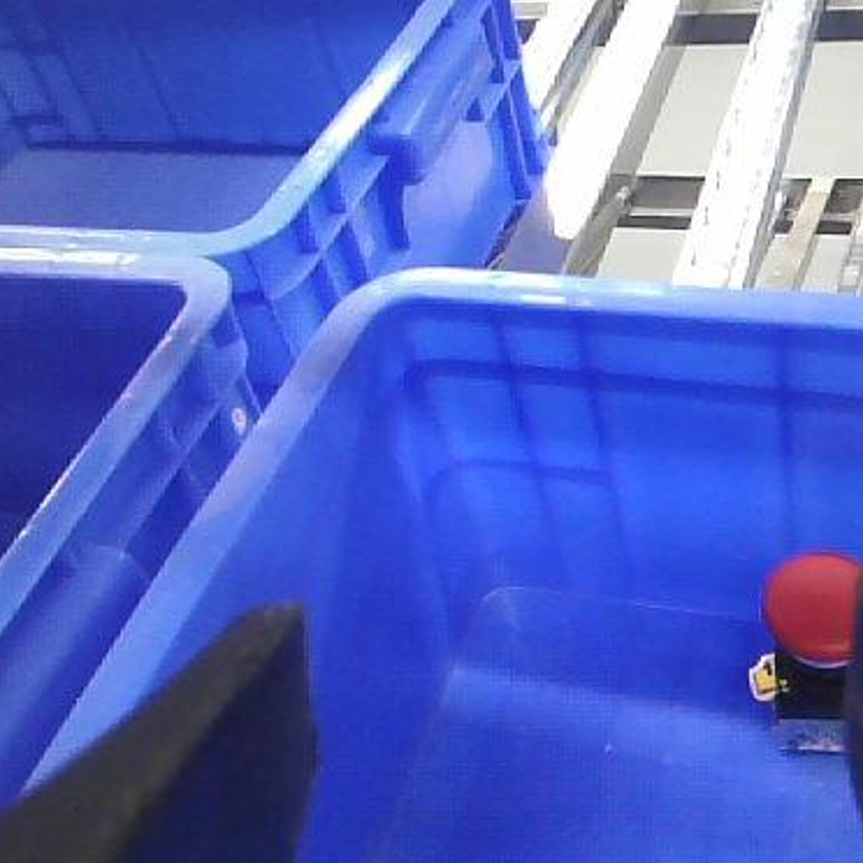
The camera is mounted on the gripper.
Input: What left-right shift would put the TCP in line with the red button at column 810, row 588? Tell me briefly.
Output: Probably 7.6 centimeters right.
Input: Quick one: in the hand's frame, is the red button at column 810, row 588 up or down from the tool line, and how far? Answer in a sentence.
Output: Move 11.6 centimeters down.
